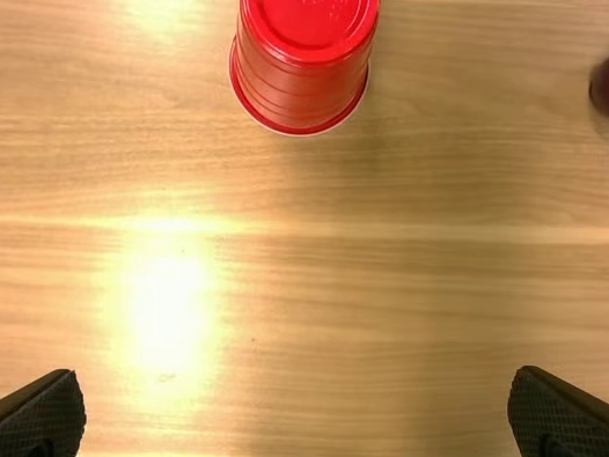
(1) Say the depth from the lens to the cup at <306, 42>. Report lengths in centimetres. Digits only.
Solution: 20.7
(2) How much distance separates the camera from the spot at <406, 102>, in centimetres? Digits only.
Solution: 32.3
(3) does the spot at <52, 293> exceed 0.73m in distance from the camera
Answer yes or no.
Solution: No
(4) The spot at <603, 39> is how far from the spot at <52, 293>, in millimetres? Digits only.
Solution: 432
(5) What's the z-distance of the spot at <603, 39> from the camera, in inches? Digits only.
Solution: 13.0
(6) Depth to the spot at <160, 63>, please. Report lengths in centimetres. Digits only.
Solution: 30.9
